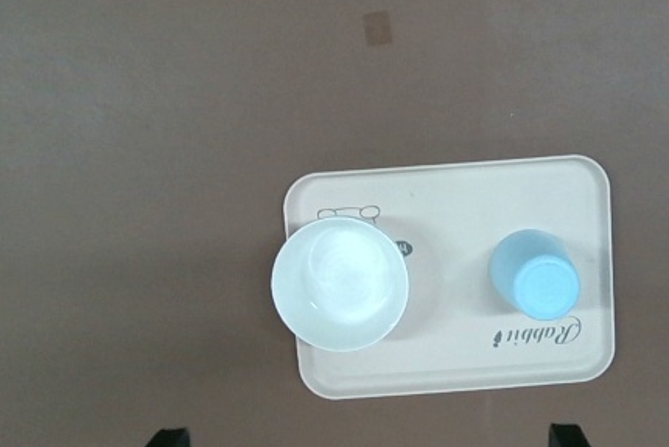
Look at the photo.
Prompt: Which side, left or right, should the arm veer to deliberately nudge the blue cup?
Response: right

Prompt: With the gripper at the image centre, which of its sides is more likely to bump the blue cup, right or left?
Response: right

